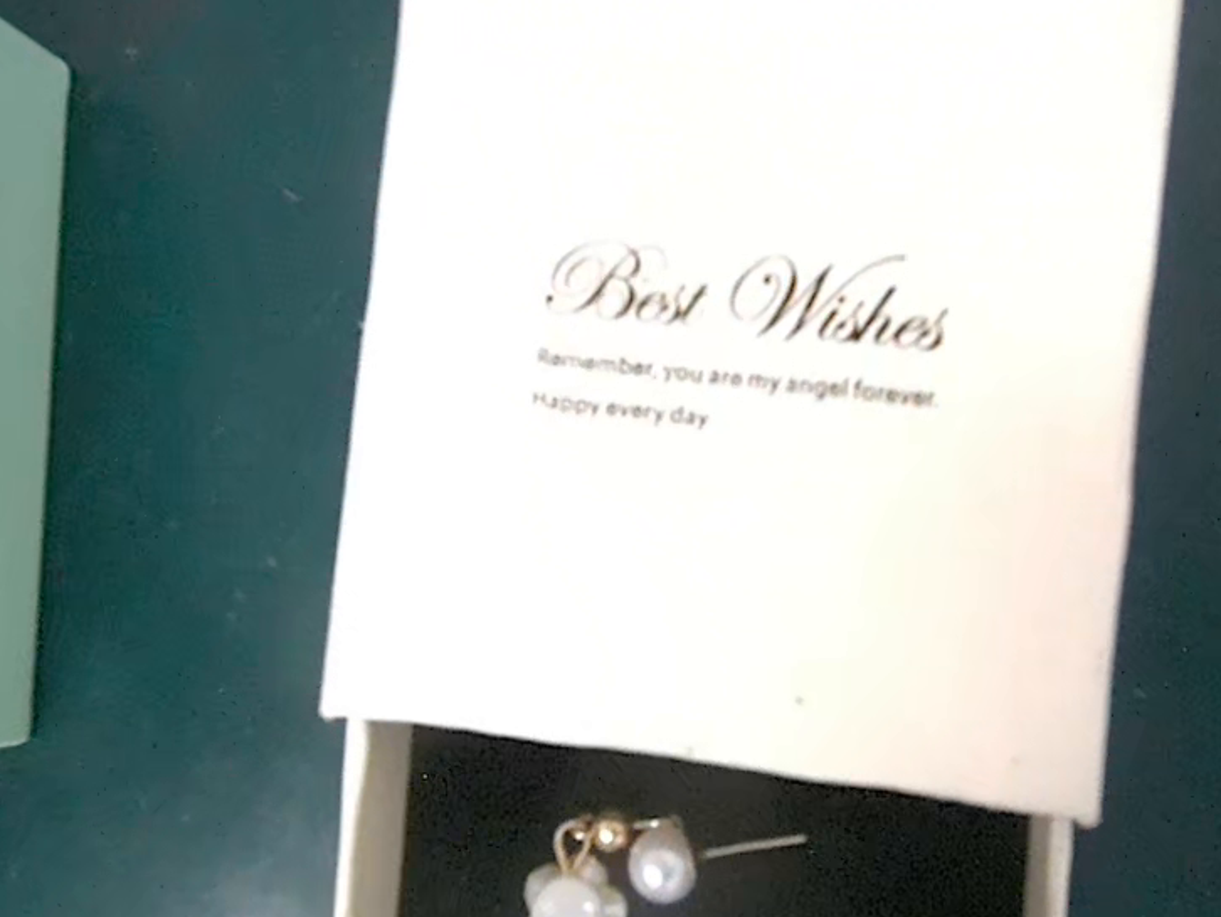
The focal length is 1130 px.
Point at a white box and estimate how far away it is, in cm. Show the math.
Location: (776, 174)
Opposite edges: (331, 623), (1106, 704)
Size in the image = √((1106 - 331)² + (704 - 623)²) = 779 px
Real size ≈ 8.1 cm
Distance from the camera = focal length · real size / size in the image = 1130 · 8.1 / 779 = 11.7 cm
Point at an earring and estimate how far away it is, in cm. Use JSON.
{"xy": [574, 911], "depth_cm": 13.0}
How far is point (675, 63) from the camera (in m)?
0.122
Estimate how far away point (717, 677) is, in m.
0.117
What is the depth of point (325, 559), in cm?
16.3
